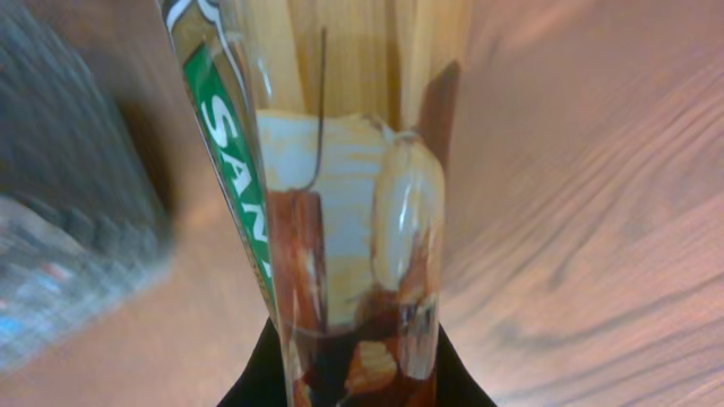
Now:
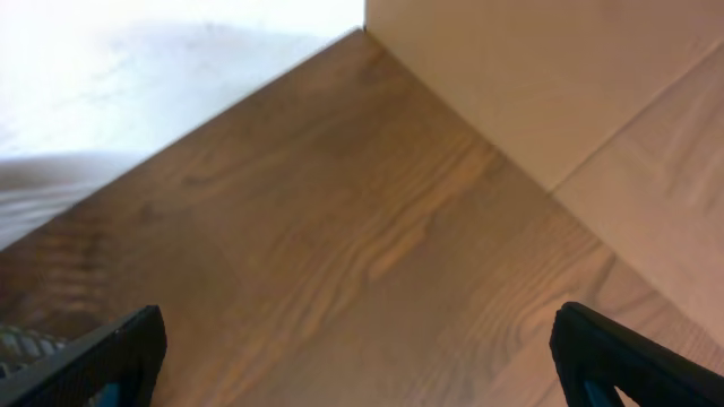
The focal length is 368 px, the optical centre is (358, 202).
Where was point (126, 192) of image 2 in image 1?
out of view
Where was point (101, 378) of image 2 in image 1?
on the gripper
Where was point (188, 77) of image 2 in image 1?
out of view
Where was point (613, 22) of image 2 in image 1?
out of view
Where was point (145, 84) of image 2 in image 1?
out of view
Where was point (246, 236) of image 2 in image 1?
out of view
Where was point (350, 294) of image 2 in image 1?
[470, 66]
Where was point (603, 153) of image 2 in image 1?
out of view
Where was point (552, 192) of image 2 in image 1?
out of view
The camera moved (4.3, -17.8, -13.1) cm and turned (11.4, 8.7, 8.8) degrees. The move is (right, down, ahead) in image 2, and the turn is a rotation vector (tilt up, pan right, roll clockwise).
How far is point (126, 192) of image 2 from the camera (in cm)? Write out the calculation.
Match in image 1: out of view, so can't triangulate
Estimated depth ≈ 52.5 cm
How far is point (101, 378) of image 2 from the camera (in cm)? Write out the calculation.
Match in image 1: it moves with the camera, so can't triangulate
Estimated depth ≈ 7.2 cm
